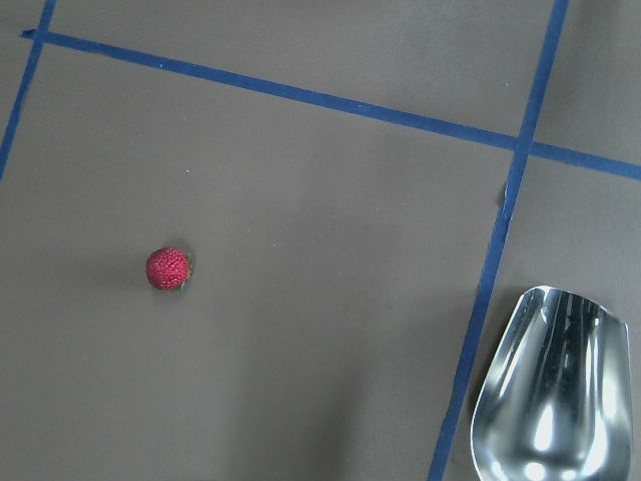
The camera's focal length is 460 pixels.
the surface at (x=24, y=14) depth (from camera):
0.39 m
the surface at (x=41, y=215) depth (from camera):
0.38 m
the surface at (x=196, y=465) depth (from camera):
0.35 m
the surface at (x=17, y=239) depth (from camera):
0.38 m
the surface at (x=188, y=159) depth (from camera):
0.36 m
